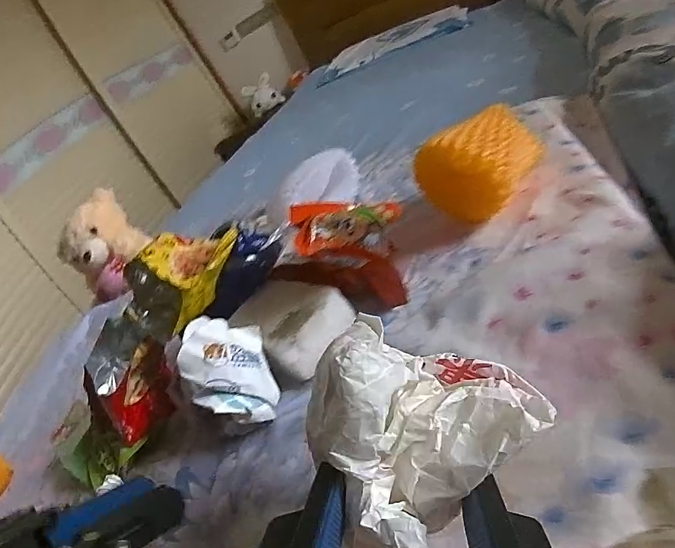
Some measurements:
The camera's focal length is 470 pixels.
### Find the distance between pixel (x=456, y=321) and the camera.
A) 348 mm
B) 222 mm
B) 222 mm

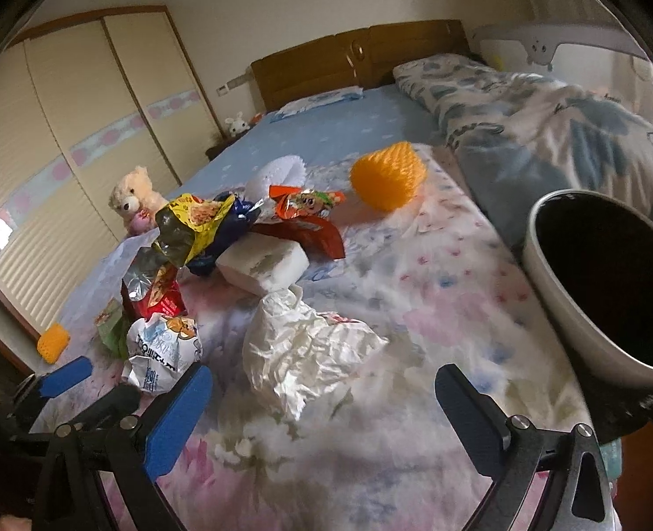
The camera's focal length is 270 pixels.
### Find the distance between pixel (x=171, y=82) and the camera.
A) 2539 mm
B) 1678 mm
B) 1678 mm

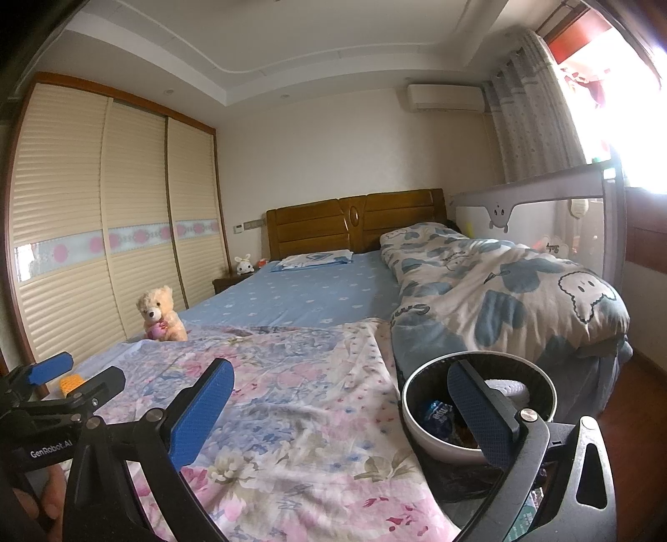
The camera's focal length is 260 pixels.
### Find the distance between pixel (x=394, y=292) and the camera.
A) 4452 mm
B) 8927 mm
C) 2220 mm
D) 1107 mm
D) 1107 mm

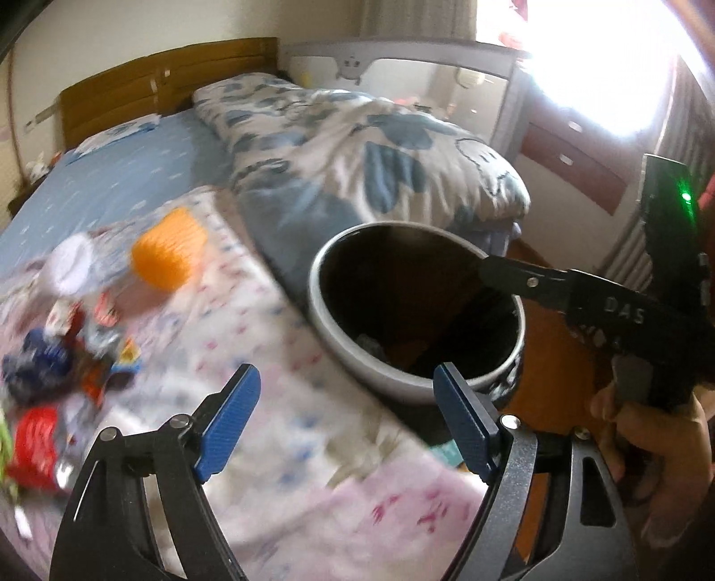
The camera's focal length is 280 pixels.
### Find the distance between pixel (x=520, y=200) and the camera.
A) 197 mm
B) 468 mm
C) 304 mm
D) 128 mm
B) 468 mm

